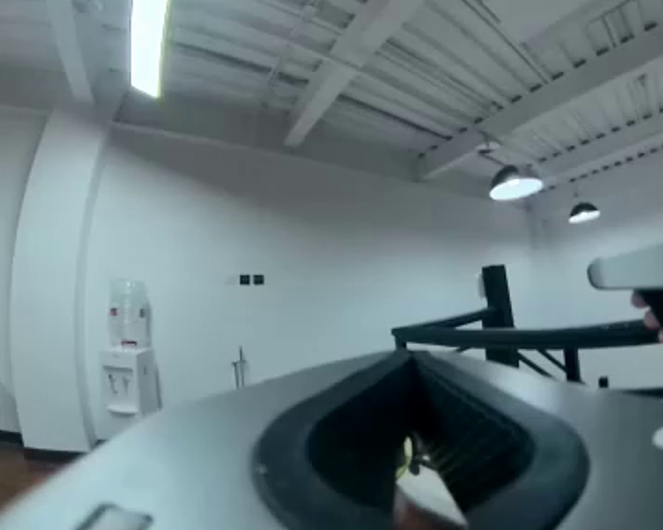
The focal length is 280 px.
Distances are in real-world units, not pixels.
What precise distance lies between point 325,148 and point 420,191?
1.390 meters

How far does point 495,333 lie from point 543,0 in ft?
5.554

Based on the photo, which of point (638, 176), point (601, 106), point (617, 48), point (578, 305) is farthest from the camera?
point (578, 305)

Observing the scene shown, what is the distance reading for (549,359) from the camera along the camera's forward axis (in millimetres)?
2235

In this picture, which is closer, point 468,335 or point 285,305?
point 468,335

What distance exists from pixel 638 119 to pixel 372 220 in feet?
12.186

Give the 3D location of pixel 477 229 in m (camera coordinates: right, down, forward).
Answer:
(2.236, -0.506, 3.846)

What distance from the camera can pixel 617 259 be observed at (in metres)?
0.119

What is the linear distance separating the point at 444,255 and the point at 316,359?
2.072 m

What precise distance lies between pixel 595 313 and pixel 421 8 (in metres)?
5.802

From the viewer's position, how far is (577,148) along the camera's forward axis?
105.43 inches

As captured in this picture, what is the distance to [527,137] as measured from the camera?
261.5 centimetres

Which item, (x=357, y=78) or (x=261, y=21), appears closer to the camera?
(x=261, y=21)

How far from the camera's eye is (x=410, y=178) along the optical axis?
10.641 ft

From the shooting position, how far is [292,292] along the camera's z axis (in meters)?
2.500

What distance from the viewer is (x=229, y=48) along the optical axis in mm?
1638

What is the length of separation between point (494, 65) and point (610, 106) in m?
1.751

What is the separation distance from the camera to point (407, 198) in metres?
3.223

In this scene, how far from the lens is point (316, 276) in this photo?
2.615 meters

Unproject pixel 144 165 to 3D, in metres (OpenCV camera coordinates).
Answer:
(-1.509, -0.721, 2.000)

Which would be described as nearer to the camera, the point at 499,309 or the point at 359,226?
the point at 499,309

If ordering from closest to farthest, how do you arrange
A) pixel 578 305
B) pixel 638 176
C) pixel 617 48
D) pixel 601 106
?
pixel 617 48
pixel 601 106
pixel 638 176
pixel 578 305

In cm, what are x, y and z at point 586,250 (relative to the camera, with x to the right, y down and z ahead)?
(492.3, -11.6, 399.2)
